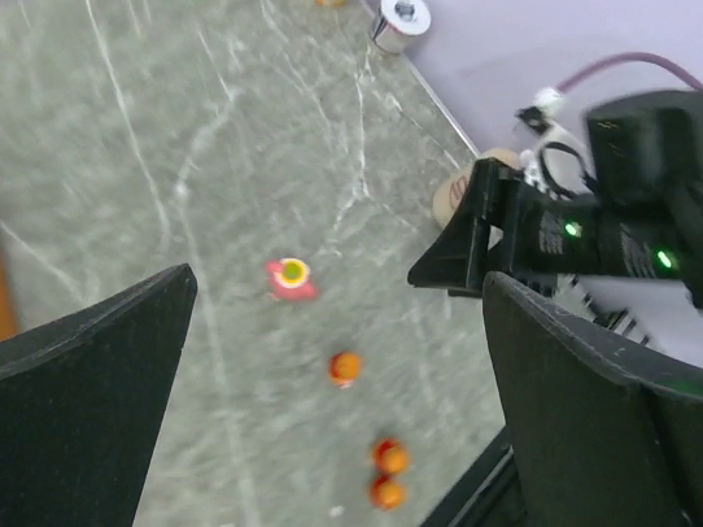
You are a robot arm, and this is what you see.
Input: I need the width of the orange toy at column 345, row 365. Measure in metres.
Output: 0.034
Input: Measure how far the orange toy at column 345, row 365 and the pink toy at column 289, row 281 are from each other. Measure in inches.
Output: 4.0
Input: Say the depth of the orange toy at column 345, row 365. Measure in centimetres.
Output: 50.7
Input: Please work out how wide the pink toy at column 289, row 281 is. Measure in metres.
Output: 0.040
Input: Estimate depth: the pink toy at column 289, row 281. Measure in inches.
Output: 19.6
